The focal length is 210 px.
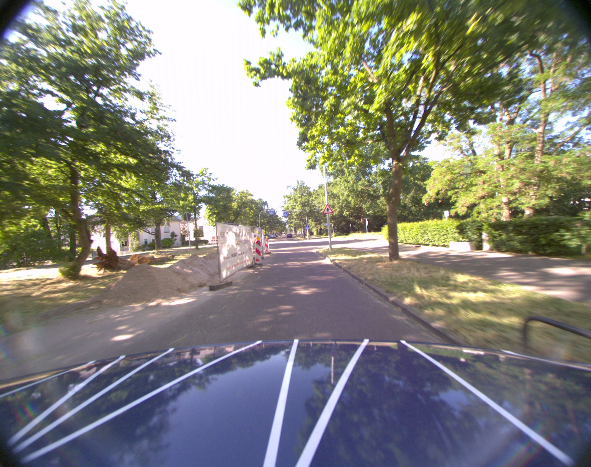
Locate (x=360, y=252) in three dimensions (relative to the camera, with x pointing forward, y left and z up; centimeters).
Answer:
(1319, -406, -109)

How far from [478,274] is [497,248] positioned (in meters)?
3.71

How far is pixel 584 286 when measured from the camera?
4434 millimetres

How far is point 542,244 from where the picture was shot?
6937 millimetres

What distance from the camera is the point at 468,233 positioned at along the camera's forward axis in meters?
9.67

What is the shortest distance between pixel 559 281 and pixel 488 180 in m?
14.8

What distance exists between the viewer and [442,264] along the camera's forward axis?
25.7 feet

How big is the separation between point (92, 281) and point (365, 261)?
11.9 meters

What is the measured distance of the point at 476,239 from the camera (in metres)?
9.36

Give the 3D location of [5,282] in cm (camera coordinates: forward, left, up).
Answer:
(977, 1372, -220)

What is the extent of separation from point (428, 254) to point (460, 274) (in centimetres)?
428

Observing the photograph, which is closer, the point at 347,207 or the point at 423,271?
the point at 423,271

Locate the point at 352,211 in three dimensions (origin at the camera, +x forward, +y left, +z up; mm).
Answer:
(43460, -11720, 5197)

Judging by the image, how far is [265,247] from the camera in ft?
54.8

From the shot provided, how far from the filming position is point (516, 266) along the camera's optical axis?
652 cm

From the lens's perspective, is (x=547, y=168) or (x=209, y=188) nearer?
(x=547, y=168)

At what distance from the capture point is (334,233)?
166ft

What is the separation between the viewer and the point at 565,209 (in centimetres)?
3906

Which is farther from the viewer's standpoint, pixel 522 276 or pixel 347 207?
pixel 347 207

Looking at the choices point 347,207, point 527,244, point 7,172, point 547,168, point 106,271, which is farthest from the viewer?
point 347,207

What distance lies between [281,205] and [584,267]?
203 feet

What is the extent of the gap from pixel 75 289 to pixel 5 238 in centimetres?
447

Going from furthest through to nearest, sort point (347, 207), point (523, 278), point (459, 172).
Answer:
point (347, 207) → point (459, 172) → point (523, 278)
